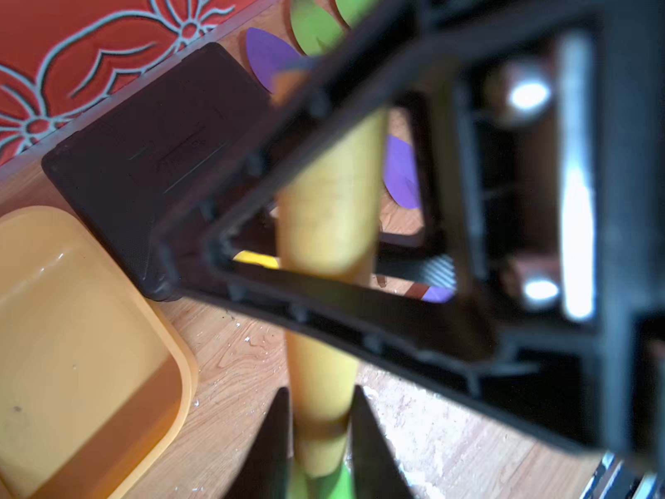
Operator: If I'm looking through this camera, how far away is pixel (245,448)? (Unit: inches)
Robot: 11.6 in
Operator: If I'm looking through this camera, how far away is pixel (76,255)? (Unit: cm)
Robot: 29.8 cm
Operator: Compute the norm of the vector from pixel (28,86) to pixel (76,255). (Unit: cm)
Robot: 19.3 cm
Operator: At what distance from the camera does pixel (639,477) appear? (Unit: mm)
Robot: 353 mm
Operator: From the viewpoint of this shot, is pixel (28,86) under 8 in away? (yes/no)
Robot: no
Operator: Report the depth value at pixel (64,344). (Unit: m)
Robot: 0.283 m
